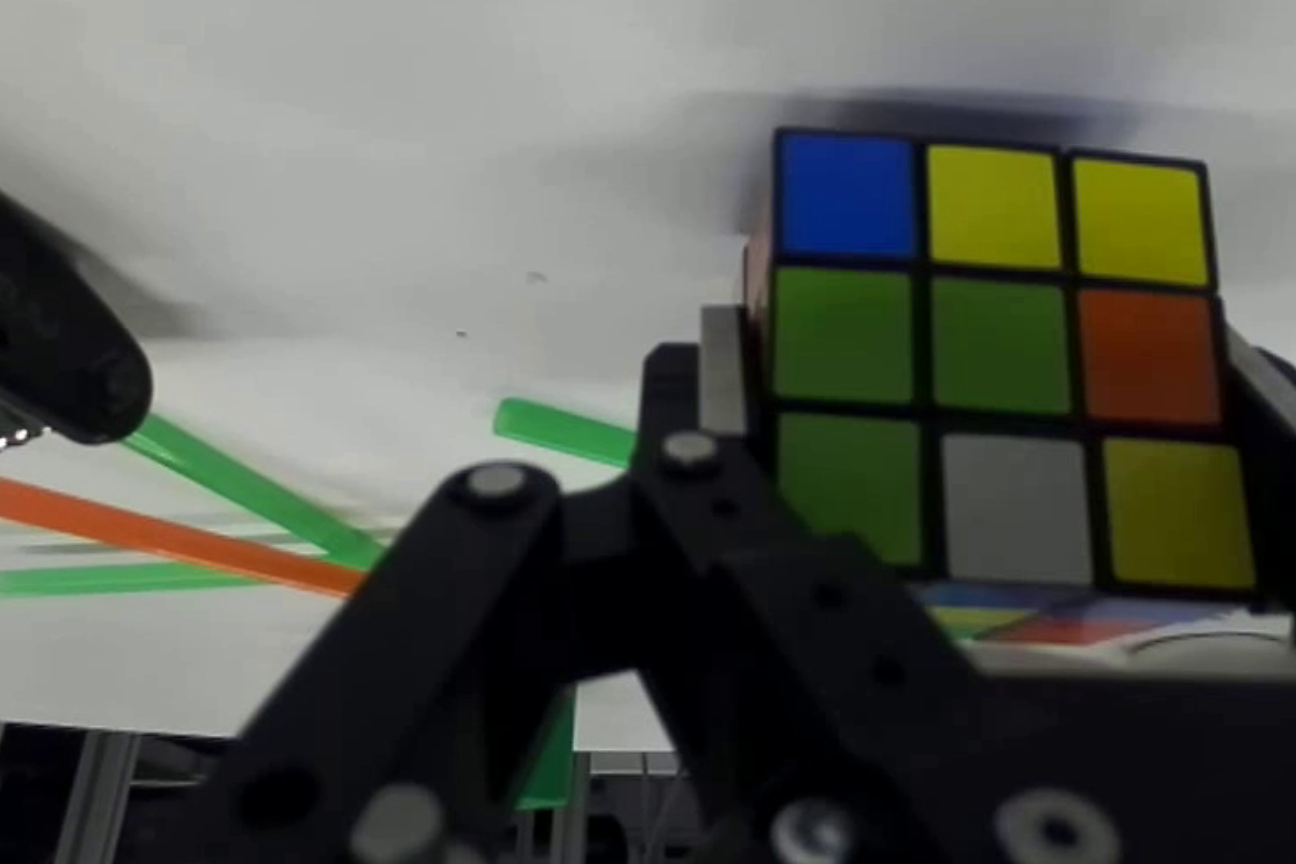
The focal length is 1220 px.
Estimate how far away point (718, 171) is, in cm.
17.6
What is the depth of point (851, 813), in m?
0.08
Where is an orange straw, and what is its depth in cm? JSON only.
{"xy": [22, 502], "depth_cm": 24.3}
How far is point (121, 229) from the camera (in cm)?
19.2
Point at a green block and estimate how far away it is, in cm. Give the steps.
Location: (842, 307)
Edge pixels: (774, 336), (911, 336)
Size in the image = 911 - 774 = 137 px
Physical size ≈ 1.7 cm
Depth = focal length · physical size / size in the image = 1220 · 1.7 / 137 = 15.1 cm
